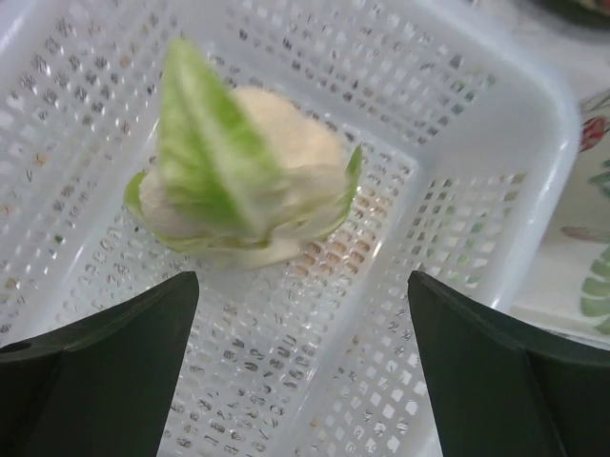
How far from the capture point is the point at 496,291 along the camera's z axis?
0.578ft

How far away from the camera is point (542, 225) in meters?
0.179

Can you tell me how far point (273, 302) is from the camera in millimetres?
270

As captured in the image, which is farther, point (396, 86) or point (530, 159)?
point (396, 86)

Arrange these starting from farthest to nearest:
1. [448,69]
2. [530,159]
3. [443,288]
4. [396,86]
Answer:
[396,86] > [448,69] > [530,159] > [443,288]

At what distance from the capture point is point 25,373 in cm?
5.9

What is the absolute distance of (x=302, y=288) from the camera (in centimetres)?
27.2

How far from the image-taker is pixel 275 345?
26.8 cm

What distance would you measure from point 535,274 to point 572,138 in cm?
14.9

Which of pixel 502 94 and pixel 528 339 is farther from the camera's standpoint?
pixel 502 94

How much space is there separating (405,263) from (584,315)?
0.574 ft

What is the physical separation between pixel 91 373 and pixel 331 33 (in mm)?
217

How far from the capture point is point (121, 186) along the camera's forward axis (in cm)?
25.9

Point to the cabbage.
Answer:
[243, 186]

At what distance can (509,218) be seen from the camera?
19.3cm

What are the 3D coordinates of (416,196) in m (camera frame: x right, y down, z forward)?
(0.082, -0.027, 0.279)

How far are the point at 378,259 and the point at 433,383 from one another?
0.530ft

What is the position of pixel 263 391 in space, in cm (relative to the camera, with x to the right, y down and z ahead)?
(-3.0, 11.4, 26.7)
